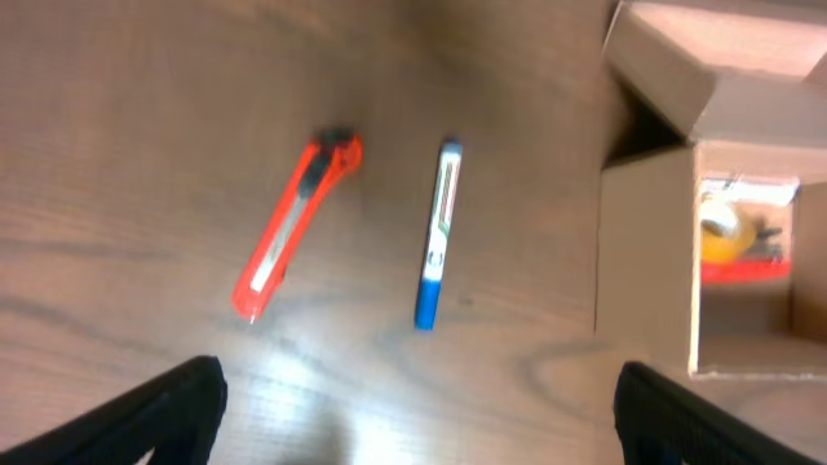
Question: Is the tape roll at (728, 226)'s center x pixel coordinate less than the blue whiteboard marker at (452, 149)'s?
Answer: no

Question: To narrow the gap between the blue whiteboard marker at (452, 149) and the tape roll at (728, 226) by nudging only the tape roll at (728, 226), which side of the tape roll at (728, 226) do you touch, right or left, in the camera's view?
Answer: right

